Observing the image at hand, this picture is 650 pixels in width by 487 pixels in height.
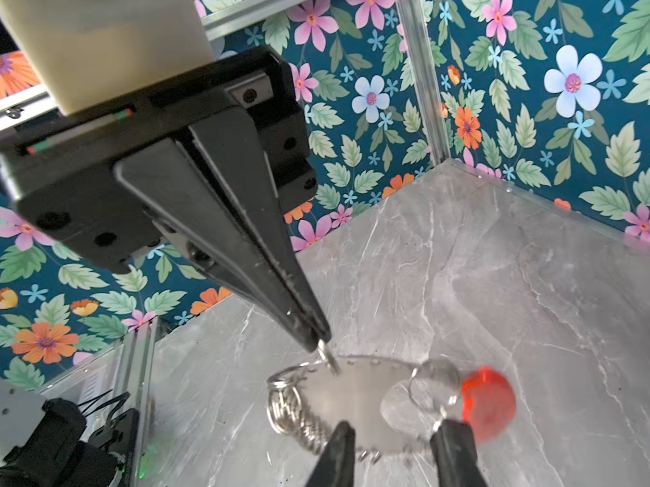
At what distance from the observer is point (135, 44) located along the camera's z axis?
119 millimetres

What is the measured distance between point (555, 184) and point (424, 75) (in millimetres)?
366

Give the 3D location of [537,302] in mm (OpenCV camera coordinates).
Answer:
(278, 72, 377)

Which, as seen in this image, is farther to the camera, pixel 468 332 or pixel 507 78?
pixel 507 78

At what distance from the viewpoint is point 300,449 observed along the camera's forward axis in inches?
15.55

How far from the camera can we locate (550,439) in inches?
10.77

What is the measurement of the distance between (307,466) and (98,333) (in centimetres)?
56.4

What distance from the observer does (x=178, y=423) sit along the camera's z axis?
1.702ft

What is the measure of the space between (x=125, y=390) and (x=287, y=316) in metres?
0.64

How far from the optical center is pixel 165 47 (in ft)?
0.41

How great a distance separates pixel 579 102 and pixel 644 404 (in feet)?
1.19

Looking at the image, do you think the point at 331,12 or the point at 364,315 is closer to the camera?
the point at 364,315

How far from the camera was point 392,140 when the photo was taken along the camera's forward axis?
762 mm

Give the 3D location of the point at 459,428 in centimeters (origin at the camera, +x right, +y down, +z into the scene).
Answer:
(3.7, 4.8, 8.3)

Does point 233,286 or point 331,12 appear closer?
point 233,286

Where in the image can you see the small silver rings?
(293, 416)

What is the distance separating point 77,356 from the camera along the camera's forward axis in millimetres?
754

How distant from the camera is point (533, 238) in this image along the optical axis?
45.2cm
